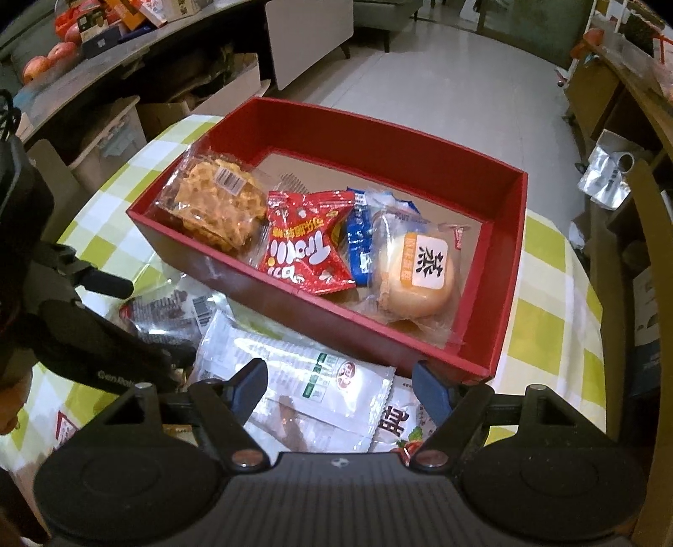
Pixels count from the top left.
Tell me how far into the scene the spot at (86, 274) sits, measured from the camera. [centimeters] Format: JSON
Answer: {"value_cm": 18.0}
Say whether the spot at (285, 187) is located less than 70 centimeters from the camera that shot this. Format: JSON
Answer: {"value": true}
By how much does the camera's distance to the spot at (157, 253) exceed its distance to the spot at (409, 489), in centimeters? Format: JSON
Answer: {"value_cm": 20.3}
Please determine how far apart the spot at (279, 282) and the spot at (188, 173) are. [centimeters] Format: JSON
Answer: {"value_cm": 14.4}
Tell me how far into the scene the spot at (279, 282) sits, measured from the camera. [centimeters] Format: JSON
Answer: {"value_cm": 17.2}
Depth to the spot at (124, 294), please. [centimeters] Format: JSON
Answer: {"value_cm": 21.9}
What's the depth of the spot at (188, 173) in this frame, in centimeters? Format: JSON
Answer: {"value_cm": 22.8}
